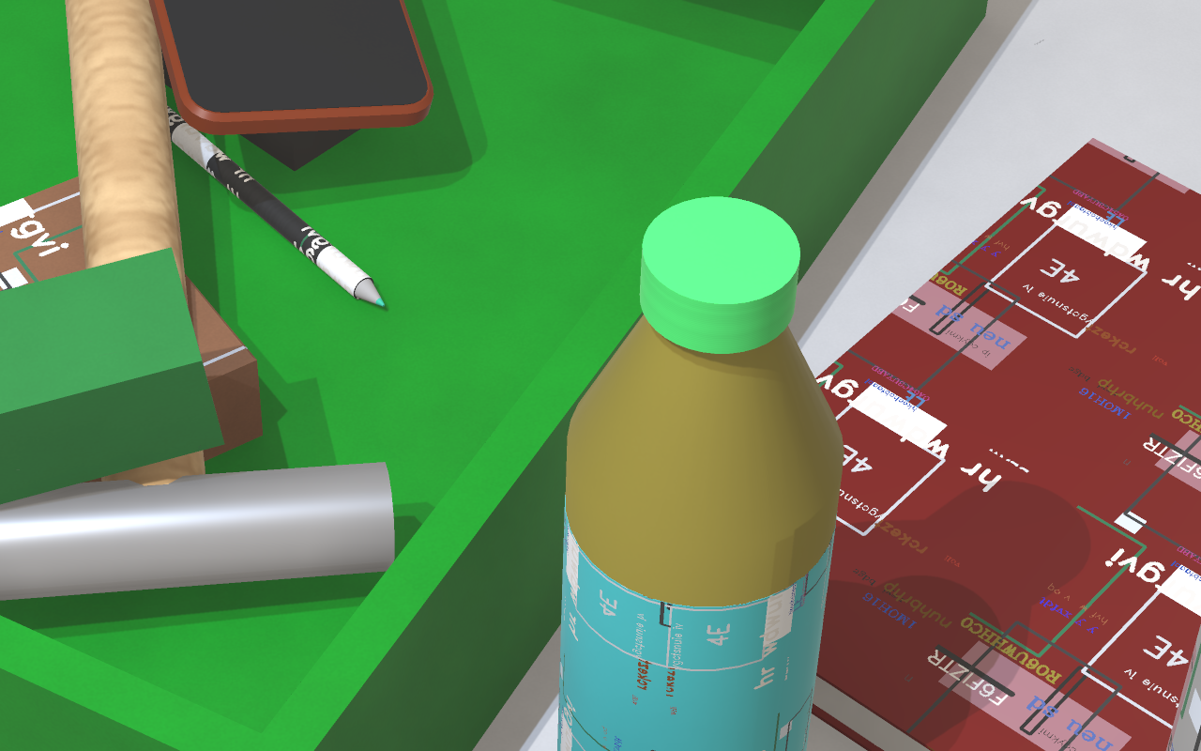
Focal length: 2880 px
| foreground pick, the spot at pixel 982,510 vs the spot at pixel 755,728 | The spot at pixel 755,728. |
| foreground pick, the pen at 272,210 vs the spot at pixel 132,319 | The spot at pixel 132,319. |
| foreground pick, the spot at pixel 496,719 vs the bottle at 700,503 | The bottle at 700,503. |
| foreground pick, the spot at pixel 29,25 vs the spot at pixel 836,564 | The spot at pixel 836,564. |
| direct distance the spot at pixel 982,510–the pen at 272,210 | 21.8 centimetres. |
